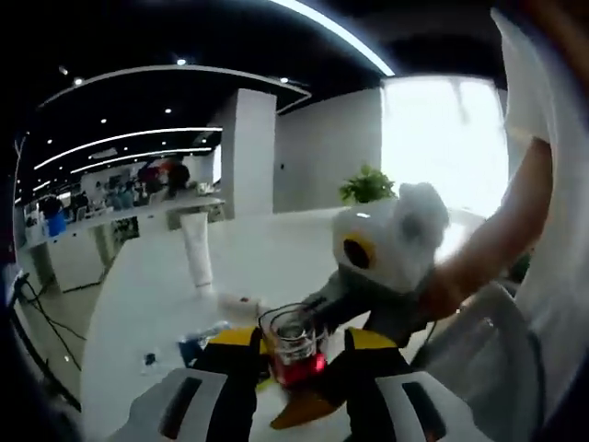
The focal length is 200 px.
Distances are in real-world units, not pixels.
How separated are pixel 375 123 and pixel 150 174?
4647 mm

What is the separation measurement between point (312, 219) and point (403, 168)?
5.387 feet

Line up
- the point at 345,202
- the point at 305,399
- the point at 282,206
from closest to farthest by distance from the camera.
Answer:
the point at 305,399, the point at 345,202, the point at 282,206

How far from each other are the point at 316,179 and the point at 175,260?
273.5 cm

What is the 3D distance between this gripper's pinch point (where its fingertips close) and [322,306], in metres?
0.037

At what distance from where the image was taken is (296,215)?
134.6cm

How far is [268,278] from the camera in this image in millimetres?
492

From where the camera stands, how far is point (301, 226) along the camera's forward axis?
103.0cm

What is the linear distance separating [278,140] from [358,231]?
389.8 cm

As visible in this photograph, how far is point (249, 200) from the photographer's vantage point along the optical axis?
2779 mm

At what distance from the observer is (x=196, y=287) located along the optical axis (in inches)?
14.84

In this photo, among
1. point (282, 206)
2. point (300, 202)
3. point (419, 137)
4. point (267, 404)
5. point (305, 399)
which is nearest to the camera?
point (305, 399)

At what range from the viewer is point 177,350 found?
22.9 cm

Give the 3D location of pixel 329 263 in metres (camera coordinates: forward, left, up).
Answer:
(0.587, -0.079, -0.073)

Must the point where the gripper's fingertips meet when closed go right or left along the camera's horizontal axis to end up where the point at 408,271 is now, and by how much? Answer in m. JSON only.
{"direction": "right", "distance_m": 0.066}

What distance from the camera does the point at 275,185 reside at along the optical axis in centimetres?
371.5

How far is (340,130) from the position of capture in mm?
2508

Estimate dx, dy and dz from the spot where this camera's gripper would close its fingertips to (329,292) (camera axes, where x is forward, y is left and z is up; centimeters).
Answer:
(4.1, -2.4, 0.4)

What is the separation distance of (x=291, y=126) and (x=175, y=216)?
255.9cm

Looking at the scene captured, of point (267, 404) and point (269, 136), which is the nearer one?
point (267, 404)

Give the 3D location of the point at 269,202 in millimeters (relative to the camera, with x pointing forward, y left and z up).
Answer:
(2996, 546, 590)

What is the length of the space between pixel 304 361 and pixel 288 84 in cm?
321.6

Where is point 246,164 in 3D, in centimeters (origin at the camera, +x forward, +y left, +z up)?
(258.5, 83.5, 108.8)

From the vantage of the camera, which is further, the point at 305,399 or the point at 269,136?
the point at 269,136

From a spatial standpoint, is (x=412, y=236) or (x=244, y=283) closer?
(x=412, y=236)

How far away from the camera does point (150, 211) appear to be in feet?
6.006

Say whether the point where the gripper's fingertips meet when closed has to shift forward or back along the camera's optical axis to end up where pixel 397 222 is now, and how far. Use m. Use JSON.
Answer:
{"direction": "back", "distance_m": 0.020}
